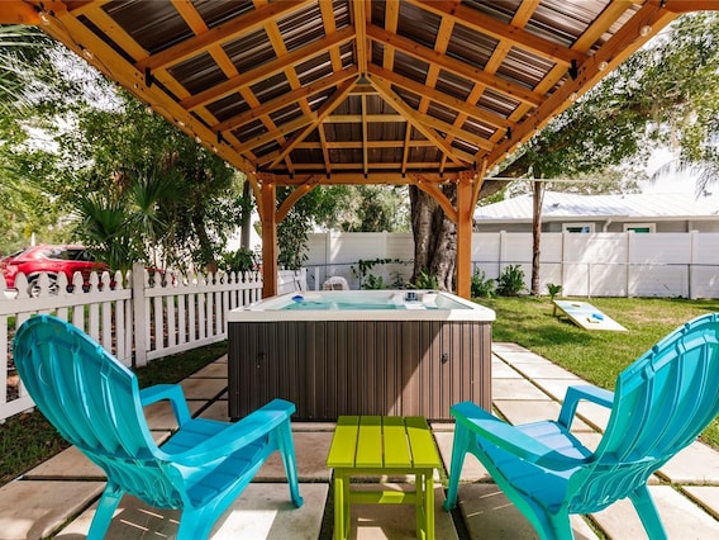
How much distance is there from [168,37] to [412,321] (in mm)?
2479

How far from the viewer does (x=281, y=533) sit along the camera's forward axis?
72.7 inches

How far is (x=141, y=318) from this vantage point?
14.9 ft

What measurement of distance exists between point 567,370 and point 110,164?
7996mm

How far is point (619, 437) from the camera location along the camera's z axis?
137 centimetres

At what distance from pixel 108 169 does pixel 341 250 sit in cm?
576

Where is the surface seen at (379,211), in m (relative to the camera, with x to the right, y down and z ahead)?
(1.03, -3.07, 21.74)

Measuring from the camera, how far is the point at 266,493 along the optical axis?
2.17 meters

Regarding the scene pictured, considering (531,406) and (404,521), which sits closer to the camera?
(404,521)

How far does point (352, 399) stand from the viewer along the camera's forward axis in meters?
3.15

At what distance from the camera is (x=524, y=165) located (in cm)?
891

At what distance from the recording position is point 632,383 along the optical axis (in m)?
1.31

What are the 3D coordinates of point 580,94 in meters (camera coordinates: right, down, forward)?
(1.49, -1.18, 2.77)

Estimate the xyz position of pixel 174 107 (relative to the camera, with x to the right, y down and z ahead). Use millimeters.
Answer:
(-1429, -1254, 3234)

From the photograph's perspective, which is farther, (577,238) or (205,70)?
(577,238)

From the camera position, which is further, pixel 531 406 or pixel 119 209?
pixel 119 209

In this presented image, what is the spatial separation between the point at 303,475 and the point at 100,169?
25.2 feet

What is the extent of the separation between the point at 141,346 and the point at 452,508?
12.6 ft

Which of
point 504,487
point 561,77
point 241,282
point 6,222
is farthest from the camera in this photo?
point 241,282

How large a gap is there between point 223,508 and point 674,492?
2.27 meters

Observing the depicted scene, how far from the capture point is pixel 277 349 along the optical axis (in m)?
3.16

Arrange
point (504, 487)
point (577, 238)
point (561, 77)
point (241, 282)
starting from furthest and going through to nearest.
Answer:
1. point (577, 238)
2. point (241, 282)
3. point (561, 77)
4. point (504, 487)

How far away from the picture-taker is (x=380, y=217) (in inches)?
859
